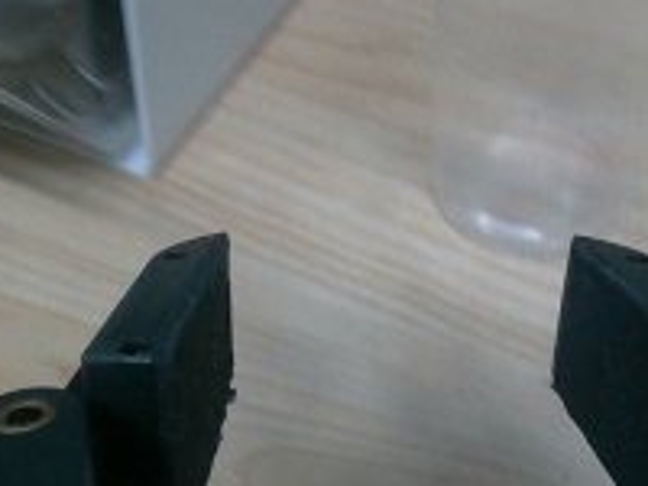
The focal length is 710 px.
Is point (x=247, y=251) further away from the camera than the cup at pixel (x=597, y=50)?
yes
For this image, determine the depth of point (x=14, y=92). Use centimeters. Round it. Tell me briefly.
Estimated at 15 centimetres.
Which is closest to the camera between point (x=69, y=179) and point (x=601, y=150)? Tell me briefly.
Point (x=601, y=150), I think.
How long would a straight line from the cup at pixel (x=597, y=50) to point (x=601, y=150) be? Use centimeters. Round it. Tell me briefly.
Best guess: 3 centimetres.
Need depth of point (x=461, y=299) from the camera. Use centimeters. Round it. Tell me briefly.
Maybe 17 centimetres.
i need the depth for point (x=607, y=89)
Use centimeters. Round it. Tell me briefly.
Estimated at 13 centimetres.
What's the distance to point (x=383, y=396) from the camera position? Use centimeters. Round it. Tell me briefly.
15 centimetres, roughly.
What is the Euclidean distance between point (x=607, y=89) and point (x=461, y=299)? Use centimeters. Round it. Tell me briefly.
That's roughly 6 centimetres.
